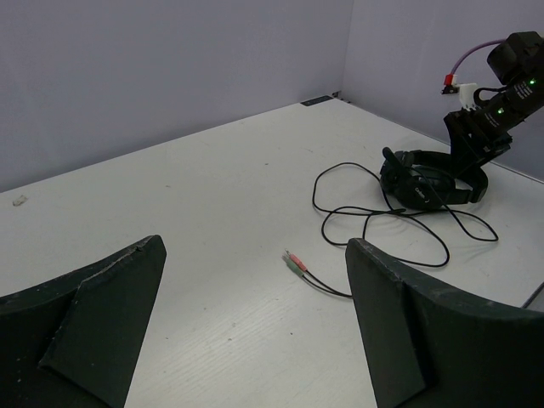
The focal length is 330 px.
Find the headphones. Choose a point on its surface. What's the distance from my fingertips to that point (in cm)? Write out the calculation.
Where the fingertips would meet: at (253, 244), depth ~ 14.9 cm
Headphones: at (416, 176), depth ~ 55.1 cm
Ahead = object depth - fingertip depth = 55.1 - 14.9 = 40.2 cm
Right of the fingertips ~ 25.7 cm
Down from the fingertips ~ -6.8 cm
Straight-line distance = sqrt(ahead**2 + right**2 + down**2) = sqrt(40.2**2 + 25.7**2 + (-6.8)**2) = 48.2 cm
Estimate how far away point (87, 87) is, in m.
0.634
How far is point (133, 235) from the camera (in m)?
0.540
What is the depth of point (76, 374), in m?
0.083
